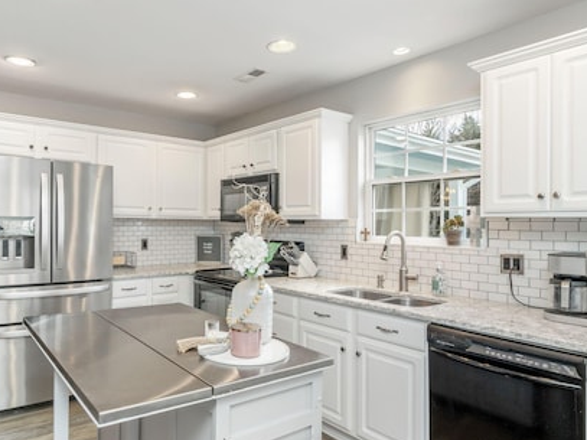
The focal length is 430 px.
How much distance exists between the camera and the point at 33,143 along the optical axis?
325 centimetres

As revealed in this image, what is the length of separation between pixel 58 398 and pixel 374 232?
2.52 metres

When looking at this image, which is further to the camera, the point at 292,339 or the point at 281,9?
the point at 292,339

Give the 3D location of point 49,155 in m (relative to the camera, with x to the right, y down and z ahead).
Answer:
(-2.01, -0.54, 3.34)

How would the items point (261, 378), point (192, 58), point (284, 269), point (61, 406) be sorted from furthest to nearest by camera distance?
point (284, 269) > point (192, 58) > point (61, 406) > point (261, 378)

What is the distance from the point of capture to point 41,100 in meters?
3.67

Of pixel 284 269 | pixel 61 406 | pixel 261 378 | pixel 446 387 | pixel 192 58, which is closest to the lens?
pixel 261 378

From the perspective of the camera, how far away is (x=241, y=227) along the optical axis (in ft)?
15.0

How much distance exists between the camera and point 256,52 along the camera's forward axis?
2.94 meters

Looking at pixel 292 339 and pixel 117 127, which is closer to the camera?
pixel 292 339

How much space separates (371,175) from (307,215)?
0.59m

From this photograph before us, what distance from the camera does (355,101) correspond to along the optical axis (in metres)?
3.53

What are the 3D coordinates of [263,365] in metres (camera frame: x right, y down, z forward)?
(-0.10, 0.47, 1.38)

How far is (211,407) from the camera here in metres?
1.26

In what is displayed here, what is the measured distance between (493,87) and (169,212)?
2.93 m

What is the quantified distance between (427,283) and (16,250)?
2886 millimetres

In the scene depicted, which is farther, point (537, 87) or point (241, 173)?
point (241, 173)

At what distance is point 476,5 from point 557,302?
156cm

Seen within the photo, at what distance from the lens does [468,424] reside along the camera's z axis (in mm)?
2155

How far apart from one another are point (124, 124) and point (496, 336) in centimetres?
370

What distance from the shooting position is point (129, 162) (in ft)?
12.7

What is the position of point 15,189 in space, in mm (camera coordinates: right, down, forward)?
(-2001, -218, 2872)

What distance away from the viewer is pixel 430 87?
3.08 m
